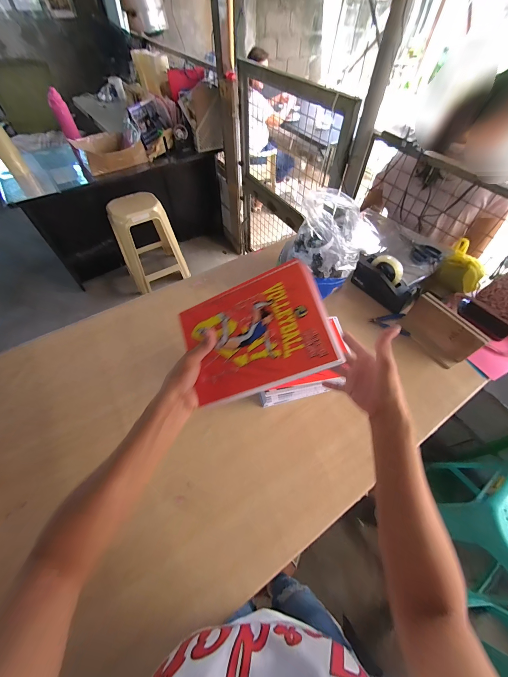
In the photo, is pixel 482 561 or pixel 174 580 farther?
pixel 482 561

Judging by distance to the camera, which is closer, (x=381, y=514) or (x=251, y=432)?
(x=381, y=514)

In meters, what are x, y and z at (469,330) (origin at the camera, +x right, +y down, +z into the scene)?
(0.582, -0.020, 0.678)

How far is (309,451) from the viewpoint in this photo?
587 mm

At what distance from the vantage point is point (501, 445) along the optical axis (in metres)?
1.083

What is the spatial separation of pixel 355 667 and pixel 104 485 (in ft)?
0.961

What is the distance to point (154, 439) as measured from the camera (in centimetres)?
31.9

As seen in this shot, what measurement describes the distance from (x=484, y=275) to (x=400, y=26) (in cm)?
83.0

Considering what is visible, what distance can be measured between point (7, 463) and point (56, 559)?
19.02 inches

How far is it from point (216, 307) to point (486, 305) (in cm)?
101.9

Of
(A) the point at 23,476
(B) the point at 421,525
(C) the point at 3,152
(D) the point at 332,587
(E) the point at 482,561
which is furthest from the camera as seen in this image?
(C) the point at 3,152

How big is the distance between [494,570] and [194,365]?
5.279ft

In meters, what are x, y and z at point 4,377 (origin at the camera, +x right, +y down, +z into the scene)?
(-0.697, 0.109, 0.701)

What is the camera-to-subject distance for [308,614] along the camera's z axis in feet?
1.769

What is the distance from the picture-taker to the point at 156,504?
1.785 ft

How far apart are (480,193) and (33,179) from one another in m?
2.802

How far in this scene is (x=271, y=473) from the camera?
583 millimetres

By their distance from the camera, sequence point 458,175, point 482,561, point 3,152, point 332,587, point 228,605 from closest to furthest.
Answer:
point 228,605 → point 458,175 → point 482,561 → point 332,587 → point 3,152

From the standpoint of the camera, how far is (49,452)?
60.5 cm

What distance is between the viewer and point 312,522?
0.520m

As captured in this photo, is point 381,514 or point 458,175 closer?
point 381,514

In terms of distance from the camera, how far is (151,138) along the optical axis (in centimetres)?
210.6

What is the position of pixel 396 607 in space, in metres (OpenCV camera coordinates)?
(0.157, 0.296, 0.277)
